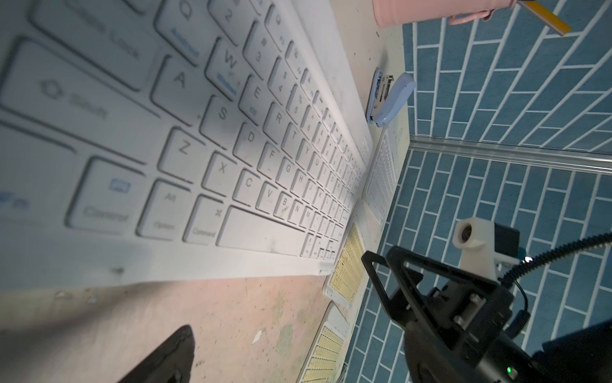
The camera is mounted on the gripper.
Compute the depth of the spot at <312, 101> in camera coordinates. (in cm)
13.3 cm
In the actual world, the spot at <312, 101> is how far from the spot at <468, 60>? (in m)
0.412 m
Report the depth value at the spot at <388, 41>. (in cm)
27.7 cm
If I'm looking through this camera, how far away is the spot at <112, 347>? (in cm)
9.1 cm
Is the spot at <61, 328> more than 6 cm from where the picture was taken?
yes
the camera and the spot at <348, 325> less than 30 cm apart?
no
